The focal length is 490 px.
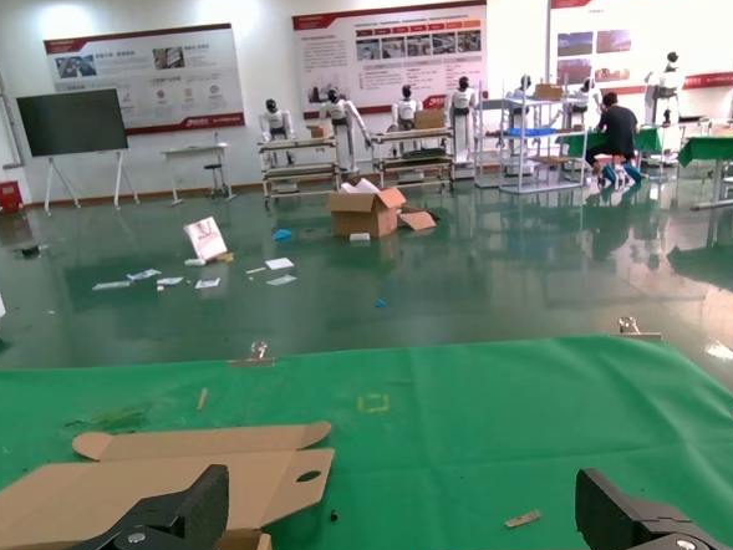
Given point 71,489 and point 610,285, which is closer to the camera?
point 71,489

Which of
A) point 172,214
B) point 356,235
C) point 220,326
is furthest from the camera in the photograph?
point 172,214

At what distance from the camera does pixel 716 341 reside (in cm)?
240.0

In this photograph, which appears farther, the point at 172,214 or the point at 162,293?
the point at 172,214

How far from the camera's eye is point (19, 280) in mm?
3952

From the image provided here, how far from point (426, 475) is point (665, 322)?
2649 millimetres

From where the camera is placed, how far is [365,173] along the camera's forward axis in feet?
21.50

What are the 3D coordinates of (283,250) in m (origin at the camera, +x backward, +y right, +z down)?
(-4.327, -0.735, -0.215)

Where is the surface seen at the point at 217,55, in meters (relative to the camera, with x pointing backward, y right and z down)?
(-6.574, -2.024, -2.980)

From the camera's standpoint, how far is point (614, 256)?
12.111 ft

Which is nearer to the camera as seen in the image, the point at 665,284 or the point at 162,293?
the point at 665,284

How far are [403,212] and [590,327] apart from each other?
2522 mm

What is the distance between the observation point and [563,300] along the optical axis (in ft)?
9.80

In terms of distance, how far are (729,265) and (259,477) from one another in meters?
3.92

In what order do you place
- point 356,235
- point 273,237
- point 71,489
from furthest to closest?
point 273,237, point 356,235, point 71,489

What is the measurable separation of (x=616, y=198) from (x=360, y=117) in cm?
340.8

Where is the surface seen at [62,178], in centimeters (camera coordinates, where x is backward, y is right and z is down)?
(-676.4, -422.0, -134.2)

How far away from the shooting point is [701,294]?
9.679ft

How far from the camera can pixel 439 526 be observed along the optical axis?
0.43 metres

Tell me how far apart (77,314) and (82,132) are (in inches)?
172.03

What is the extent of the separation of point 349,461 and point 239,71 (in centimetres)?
704.8

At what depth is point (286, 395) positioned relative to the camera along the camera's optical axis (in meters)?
0.67

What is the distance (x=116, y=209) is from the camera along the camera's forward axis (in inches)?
263.12
